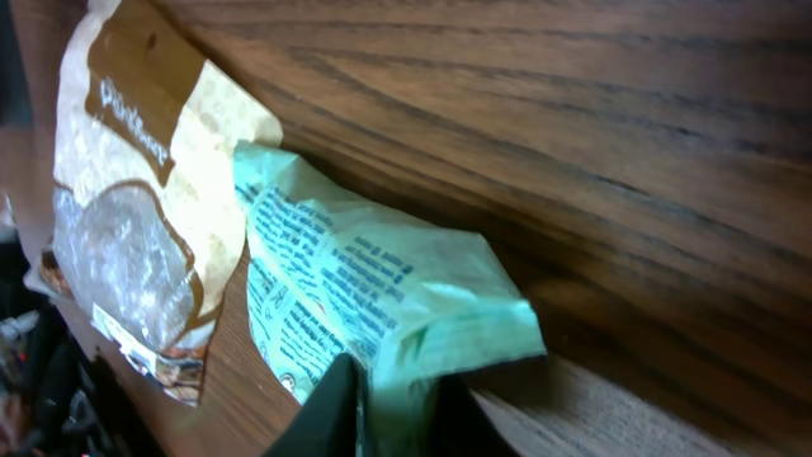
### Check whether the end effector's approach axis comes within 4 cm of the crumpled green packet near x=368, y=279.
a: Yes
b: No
a: Yes

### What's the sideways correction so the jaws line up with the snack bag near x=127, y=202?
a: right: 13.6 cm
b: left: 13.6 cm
b: left: 13.6 cm

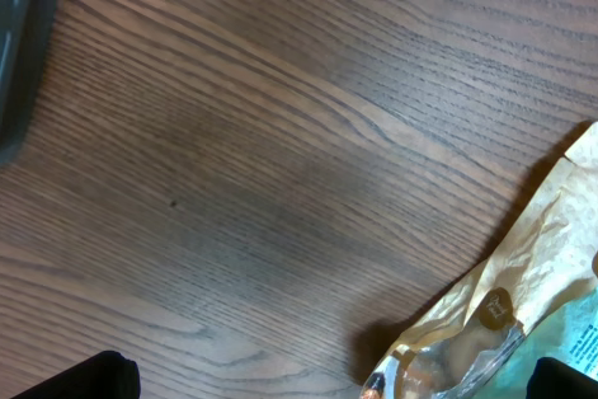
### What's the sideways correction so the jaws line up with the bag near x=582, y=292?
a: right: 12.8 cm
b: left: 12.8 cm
a: right: 12.8 cm

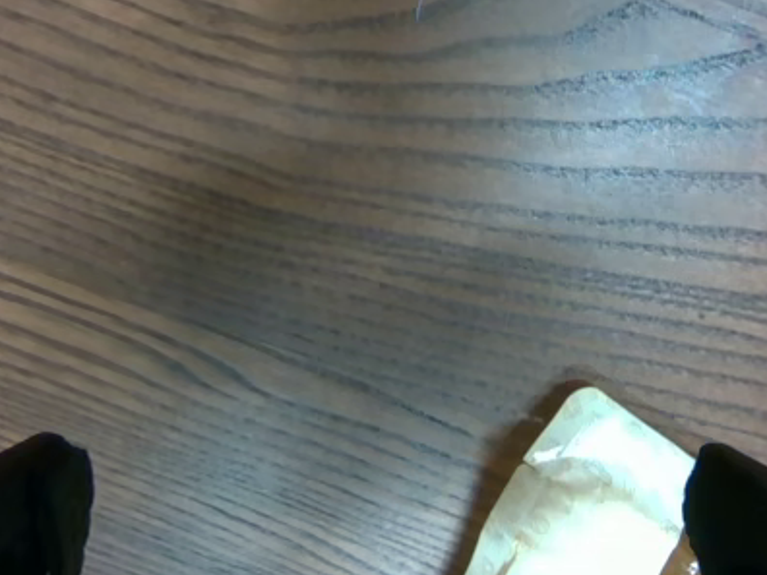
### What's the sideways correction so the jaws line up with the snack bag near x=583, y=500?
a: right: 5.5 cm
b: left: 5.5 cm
a: right: 5.5 cm

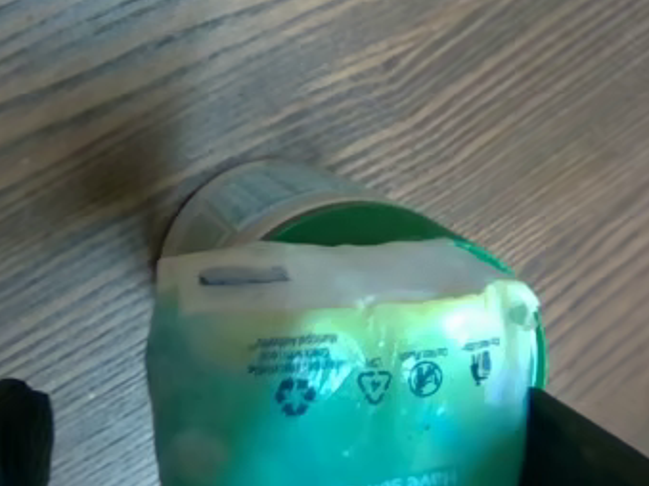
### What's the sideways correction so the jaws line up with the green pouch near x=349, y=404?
Right: 1.0 cm.

